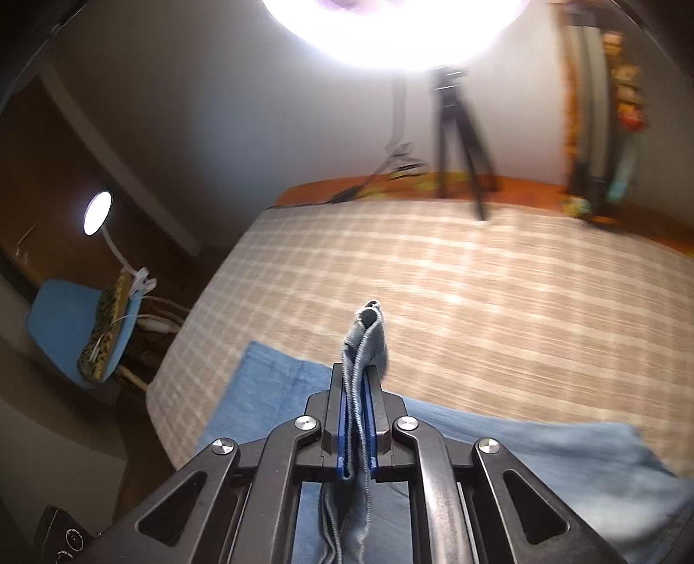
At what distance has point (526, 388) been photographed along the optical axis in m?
0.191

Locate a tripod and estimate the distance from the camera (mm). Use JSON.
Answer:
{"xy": [460, 131], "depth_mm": 262}

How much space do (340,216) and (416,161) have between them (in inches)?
6.43

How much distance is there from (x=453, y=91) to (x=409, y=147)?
12.6 cm

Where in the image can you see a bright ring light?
(391, 26)

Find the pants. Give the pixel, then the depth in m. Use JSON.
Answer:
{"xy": [269, 391], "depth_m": 0.307}

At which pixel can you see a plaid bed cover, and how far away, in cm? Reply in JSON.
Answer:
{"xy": [434, 283], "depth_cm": 29.9}

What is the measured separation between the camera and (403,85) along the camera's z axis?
263mm

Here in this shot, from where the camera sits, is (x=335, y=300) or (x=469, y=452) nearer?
(x=469, y=452)

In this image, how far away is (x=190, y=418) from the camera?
1.120ft

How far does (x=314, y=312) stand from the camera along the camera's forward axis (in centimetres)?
35.4

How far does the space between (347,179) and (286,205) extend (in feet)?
0.554

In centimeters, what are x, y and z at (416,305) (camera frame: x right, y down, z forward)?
(7.8, 0.9, 29.3)

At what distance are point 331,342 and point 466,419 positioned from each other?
178 millimetres

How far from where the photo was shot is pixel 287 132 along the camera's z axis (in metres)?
0.431

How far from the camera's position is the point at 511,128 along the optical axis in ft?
0.848

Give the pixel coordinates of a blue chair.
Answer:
(66, 326)

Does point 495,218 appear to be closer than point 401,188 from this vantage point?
Yes

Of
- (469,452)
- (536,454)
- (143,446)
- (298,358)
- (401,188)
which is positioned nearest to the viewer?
(469,452)

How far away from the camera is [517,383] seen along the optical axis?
198 mm

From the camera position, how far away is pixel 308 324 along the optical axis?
34.7 centimetres

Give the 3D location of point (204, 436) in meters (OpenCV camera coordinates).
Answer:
(-0.206, 0.202, 0.309)
